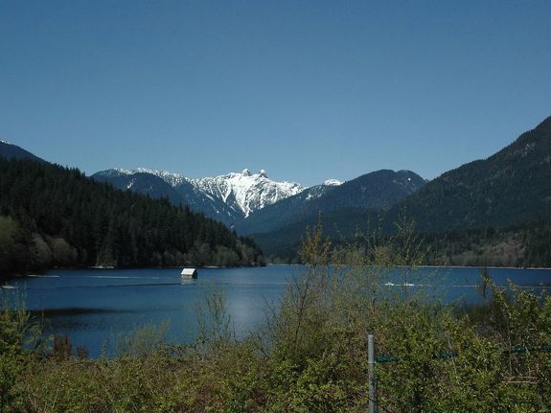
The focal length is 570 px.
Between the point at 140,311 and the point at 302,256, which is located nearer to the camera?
the point at 302,256

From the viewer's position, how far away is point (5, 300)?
34.8ft

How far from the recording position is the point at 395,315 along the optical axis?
336 inches

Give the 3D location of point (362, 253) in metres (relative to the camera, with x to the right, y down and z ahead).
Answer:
(1.60, 0.86, 10.56)

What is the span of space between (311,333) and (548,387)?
3.93 meters

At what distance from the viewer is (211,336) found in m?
10.4

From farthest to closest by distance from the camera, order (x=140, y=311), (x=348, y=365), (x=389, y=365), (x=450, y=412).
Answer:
(x=140, y=311)
(x=348, y=365)
(x=389, y=365)
(x=450, y=412)

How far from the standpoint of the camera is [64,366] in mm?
9930

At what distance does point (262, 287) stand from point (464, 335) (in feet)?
237

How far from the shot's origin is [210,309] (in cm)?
1031

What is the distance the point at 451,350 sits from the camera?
698cm

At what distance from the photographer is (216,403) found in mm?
7330

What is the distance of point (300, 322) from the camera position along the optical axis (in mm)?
9087

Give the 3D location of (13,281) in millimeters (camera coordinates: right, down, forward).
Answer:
(-34305, 9814, 74413)

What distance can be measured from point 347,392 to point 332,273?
2395 millimetres

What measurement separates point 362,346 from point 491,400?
3.64 m

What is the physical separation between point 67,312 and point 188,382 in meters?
42.6

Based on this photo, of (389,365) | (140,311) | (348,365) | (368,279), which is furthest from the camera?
(140,311)

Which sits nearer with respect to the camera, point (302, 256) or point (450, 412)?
point (450, 412)

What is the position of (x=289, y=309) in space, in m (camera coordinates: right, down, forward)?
(0.23, 1.68, 9.37)

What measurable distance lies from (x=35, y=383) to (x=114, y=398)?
1.30 m

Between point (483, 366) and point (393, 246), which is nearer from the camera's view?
point (483, 366)

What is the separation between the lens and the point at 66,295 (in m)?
63.1
